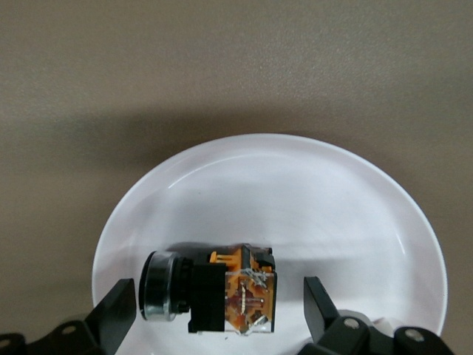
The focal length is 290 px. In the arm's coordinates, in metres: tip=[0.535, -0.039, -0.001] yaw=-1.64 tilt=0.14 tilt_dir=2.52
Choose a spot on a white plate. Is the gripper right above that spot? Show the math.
White plate: pixel (337, 221)
Going straight down, the gripper lands at: (219, 282)
Error right in the image: about 0.065 m
Error up in the image: about 0.038 m
Image right, in the arm's axes = (cos(yaw), sin(yaw)) = (cos(-1.64), sin(-1.64)) = (-0.069, -0.998)
Image up, in the arm's axes = (-sin(yaw), cos(yaw)) = (0.998, -0.069)
Move = error right * image right + error up * image up = 0.065 * (-0.069, -0.998) + 0.038 * (0.998, -0.069) = (0.033, -0.067) m
Goal = tip + move = (0.535, -0.039) + (0.033, -0.067) = (0.568, -0.106) m
Length of the move = sqrt(0.033^2 + (-0.067)^2) = 0.075 m
Lined up (within 0.02 m)? 0.075 >= 0.02, so no
